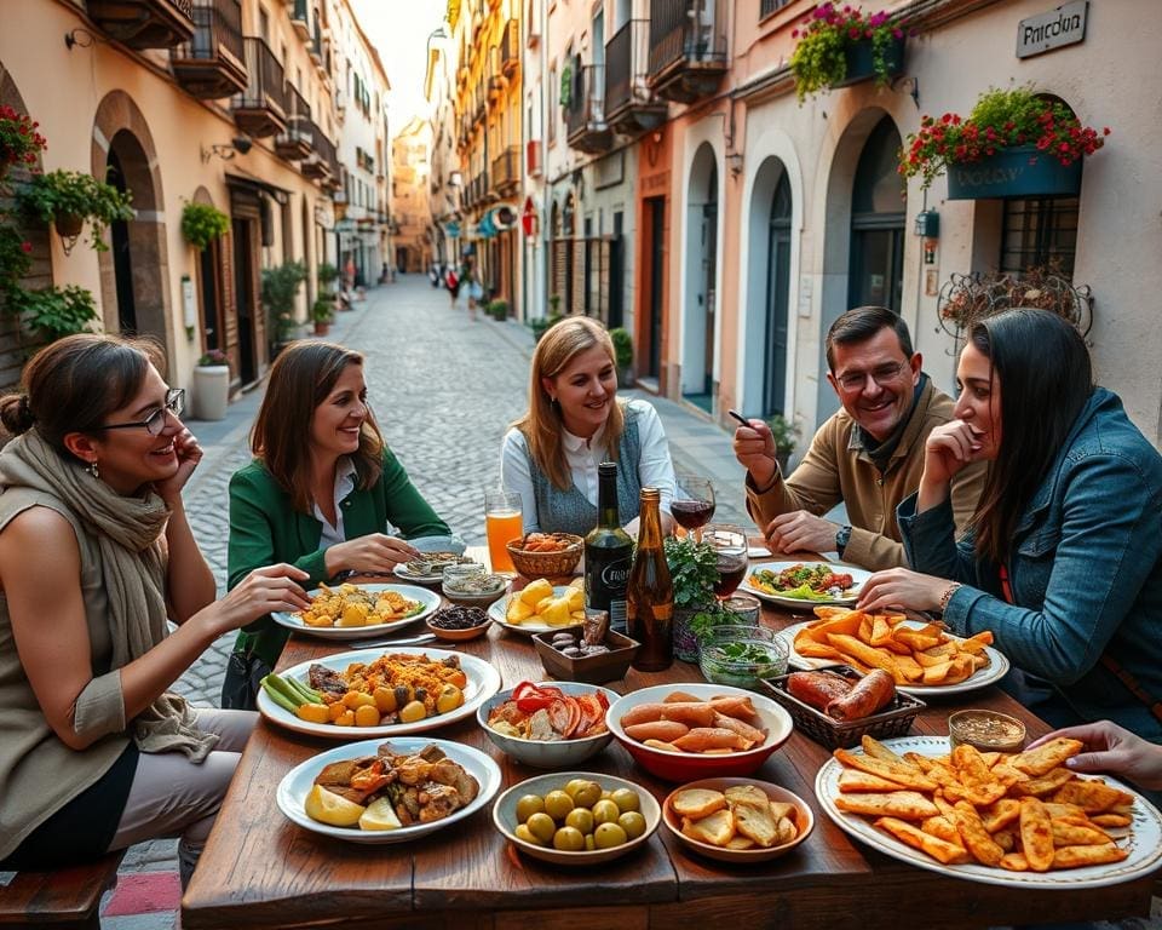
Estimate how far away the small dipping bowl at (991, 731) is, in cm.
197.4
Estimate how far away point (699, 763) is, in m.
1.870
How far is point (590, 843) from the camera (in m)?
1.682
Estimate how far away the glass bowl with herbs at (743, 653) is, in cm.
220.9
